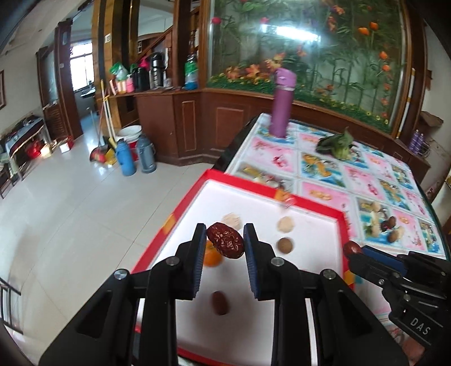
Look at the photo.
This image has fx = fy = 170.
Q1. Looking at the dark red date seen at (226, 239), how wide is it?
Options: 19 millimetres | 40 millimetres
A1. 19 millimetres

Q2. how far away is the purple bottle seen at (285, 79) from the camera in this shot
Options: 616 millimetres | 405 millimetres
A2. 405 millimetres

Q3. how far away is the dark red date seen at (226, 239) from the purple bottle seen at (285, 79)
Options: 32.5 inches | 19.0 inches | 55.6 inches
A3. 19.0 inches

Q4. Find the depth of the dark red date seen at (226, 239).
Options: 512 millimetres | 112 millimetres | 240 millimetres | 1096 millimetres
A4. 112 millimetres

